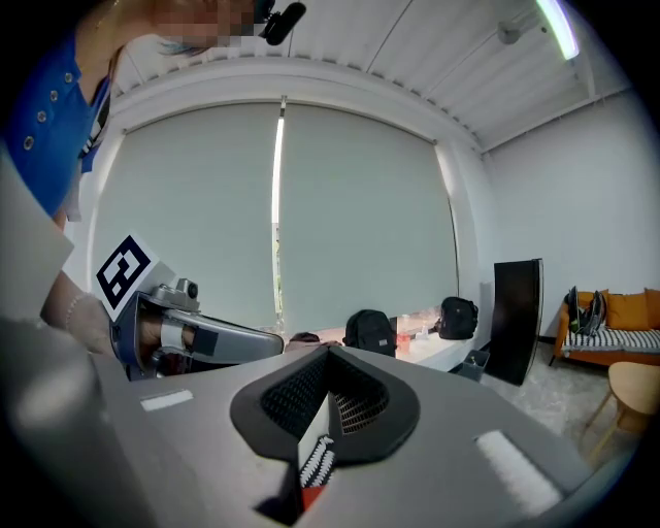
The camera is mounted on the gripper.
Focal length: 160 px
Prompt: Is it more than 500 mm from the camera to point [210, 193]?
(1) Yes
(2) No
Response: 1

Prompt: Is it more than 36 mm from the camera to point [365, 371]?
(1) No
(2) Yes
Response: 2

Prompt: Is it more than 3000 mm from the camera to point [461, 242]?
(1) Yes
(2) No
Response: 2

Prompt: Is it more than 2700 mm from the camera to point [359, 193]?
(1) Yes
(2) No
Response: 2

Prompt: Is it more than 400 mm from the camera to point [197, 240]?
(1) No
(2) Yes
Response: 2

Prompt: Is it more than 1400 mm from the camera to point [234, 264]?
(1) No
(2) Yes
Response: 1

